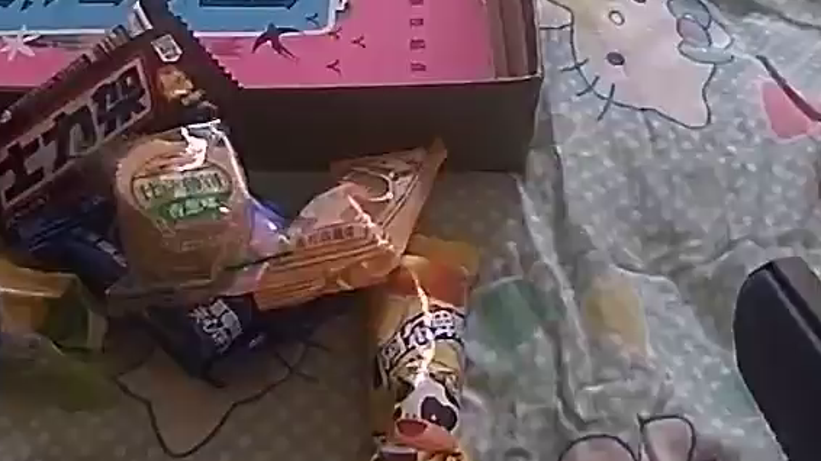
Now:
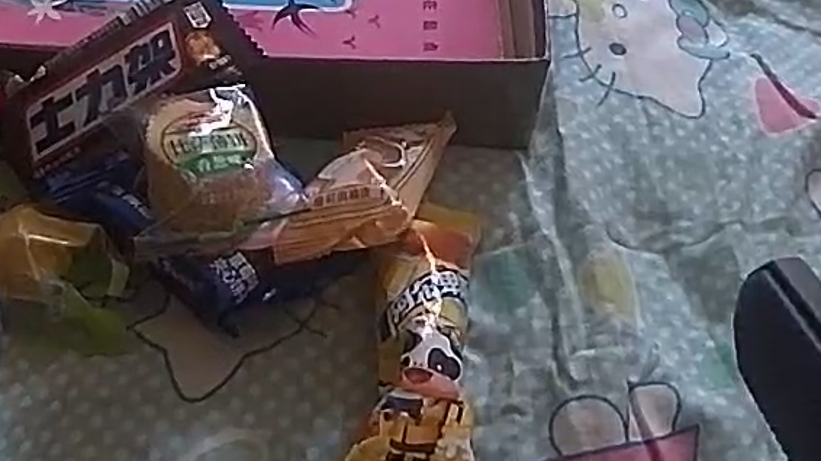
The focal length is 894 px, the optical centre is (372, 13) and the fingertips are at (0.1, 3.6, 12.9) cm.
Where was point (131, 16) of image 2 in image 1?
[98, 53]
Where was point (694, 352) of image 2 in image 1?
[708, 380]
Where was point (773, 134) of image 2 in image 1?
[784, 140]
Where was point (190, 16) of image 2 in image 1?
[159, 50]
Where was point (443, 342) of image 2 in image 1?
[438, 391]
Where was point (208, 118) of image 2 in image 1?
[180, 159]
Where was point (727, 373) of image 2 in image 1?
[741, 398]
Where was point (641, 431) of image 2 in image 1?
out of view
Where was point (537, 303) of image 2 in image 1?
[540, 338]
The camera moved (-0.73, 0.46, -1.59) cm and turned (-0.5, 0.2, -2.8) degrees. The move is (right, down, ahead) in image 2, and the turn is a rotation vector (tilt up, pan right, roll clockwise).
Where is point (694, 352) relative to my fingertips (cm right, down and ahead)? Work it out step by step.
Match in image 1: (708, 380)
Lens distortion: too large to triangulate
Depth ≈ 23.5 cm
Right of the camera ≈ 9.4 cm
Down from the camera ≈ 9.9 cm
Offset = (right, down, depth) − fingertips = (9.4, 9.9, 23.5) − (0.1, 3.6, 12.9) = (9.3, 6.3, 10.6) cm
Would the fingertips close on that exact spot? no
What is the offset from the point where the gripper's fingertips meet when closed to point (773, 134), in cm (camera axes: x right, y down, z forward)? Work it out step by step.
Match in image 1: (784, 140)
Lens distortion: too large to triangulate
Depth ≈ 30.4 cm
Right of the camera ≈ 14.8 cm
Down from the camera ≈ 4.4 cm
Offset = (right, down, depth) − fingertips = (14.8, 4.4, 30.4) − (0.1, 3.6, 12.9) = (14.7, 0.8, 17.5) cm
Would the fingertips close on that exact spot? no
